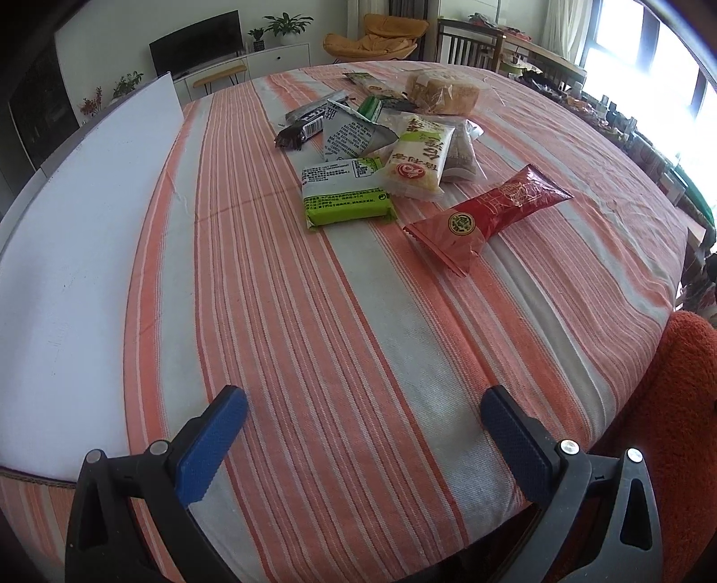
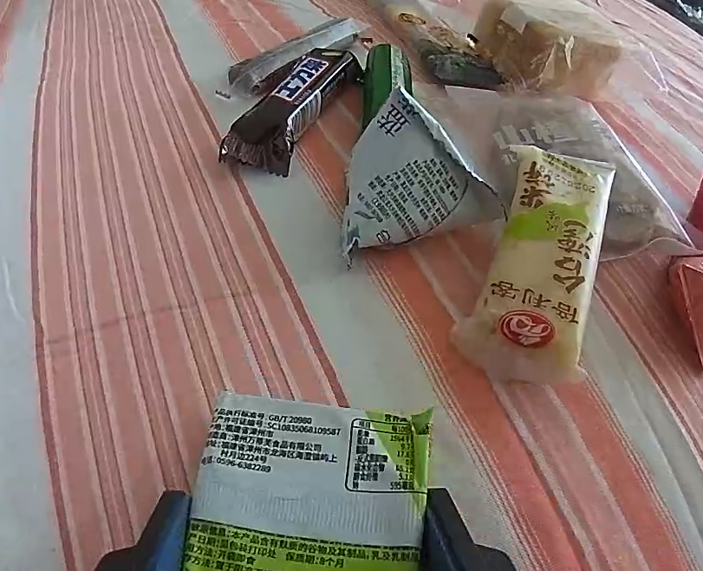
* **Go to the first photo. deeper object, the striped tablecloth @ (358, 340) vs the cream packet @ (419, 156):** cream packet
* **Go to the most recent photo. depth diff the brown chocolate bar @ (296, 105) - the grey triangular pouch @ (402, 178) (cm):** 4
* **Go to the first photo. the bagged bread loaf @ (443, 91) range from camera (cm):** 23
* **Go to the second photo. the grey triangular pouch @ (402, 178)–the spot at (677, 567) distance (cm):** 15
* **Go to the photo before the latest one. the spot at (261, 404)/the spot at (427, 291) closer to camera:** spot at (261, 404)
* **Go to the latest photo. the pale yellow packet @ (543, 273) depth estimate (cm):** 15
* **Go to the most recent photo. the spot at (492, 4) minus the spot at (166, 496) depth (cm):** 19
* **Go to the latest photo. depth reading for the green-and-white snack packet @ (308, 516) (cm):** 10
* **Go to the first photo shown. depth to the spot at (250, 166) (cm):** 20
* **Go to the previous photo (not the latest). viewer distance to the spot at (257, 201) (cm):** 17
